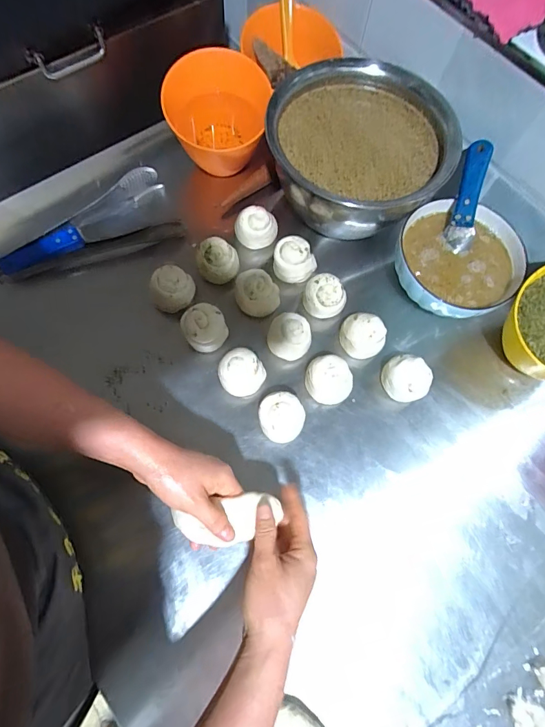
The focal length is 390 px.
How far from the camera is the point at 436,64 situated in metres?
0.56

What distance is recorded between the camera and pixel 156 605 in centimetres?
50.7

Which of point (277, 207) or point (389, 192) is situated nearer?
point (389, 192)

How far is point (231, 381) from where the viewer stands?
50.8cm

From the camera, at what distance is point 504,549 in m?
0.50

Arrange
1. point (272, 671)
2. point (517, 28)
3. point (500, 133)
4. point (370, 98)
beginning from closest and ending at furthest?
point (272, 671)
point (517, 28)
point (500, 133)
point (370, 98)

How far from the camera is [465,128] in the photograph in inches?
22.43

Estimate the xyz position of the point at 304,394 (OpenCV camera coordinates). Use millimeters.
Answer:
(45, 43, 548)

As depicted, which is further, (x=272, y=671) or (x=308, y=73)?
(x=308, y=73)

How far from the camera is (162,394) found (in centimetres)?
52.7

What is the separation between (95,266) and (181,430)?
293 millimetres

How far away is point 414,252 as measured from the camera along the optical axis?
0.56 meters

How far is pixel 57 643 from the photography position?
34.2 centimetres

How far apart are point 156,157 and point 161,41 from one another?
20.4 centimetres

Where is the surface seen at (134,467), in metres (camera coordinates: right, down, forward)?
(-0.129, 0.097, 0.362)

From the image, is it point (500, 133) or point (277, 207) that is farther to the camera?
point (277, 207)

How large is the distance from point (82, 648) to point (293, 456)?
0.30 meters

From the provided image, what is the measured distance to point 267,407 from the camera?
0.48 metres

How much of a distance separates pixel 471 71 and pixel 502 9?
0.213 feet

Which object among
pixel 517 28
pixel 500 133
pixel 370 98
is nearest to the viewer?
pixel 517 28

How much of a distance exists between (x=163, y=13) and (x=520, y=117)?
0.56 metres

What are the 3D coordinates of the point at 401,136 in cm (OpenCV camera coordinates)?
(19.1, -33.4, 57.1)

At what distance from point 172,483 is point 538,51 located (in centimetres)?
66.5
